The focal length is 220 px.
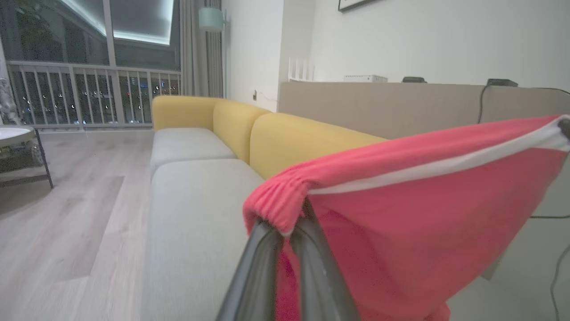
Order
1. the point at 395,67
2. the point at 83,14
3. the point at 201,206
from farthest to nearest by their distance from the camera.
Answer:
the point at 83,14 > the point at 395,67 > the point at 201,206

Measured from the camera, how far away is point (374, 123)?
0.952m

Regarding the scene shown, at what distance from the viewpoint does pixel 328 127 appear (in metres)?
0.943

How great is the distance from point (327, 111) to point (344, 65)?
1.516 feet

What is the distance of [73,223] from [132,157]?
3.725ft

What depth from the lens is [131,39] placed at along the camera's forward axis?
2.542 m

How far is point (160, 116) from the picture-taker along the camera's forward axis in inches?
82.22

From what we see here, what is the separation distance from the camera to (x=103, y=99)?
2.512 metres

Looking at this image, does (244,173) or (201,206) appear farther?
(244,173)

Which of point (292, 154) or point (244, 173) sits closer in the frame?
point (292, 154)

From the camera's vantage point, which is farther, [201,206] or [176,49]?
[176,49]

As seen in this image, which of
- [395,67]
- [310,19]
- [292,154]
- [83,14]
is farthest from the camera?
[83,14]

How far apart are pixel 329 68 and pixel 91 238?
1759 mm

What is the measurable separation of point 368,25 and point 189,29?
7.495 ft

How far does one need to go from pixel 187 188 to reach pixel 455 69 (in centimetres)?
126.7

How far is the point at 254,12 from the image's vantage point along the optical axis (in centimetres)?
201.8

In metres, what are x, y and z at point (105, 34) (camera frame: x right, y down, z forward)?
(-2.037, -1.369, 2.401)

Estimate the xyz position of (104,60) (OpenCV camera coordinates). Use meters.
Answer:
(-2.076, -1.084, 2.452)

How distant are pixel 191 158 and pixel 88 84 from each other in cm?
215.1

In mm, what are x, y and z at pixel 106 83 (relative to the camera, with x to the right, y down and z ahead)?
(-2072, -822, 2486)

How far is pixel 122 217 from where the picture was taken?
4.157ft

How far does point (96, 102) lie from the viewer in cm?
248.4

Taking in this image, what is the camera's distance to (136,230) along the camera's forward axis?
3.861 ft
